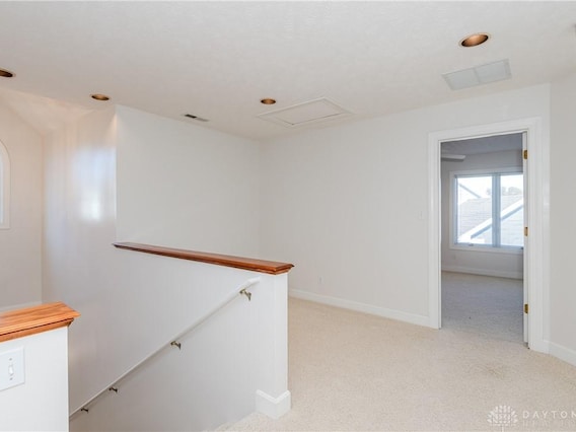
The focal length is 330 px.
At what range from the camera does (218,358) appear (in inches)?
95.6

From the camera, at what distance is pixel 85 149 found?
4.07 metres

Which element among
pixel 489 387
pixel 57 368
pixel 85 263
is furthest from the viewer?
pixel 85 263

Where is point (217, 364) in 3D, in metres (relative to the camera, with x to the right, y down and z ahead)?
(-0.53, 1.11, 2.43)

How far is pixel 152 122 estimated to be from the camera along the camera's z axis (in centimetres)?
384

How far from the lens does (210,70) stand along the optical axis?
2650 mm

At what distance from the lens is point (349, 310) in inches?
166

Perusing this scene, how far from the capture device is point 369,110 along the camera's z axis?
3.71m

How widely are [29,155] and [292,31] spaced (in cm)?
540

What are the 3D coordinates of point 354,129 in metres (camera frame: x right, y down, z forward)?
(0.84, -1.10, 4.21)

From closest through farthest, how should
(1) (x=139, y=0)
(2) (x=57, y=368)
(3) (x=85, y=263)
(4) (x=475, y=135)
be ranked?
(2) (x=57, y=368)
(1) (x=139, y=0)
(4) (x=475, y=135)
(3) (x=85, y=263)

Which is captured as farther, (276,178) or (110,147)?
(276,178)

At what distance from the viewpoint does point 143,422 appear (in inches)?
128

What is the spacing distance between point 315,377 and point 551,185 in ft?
8.66

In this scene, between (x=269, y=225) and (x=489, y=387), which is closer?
(x=489, y=387)

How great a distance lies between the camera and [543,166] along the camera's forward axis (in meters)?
3.03

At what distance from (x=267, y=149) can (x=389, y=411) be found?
3942mm

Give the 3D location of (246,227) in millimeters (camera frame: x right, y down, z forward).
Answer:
(-648, 182, 5116)

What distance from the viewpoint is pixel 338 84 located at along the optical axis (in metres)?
2.96

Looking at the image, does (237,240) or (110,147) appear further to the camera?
(237,240)

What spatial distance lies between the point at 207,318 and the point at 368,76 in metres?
2.38

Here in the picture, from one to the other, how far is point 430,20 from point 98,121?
11.8ft

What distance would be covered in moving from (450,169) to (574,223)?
4.56 metres
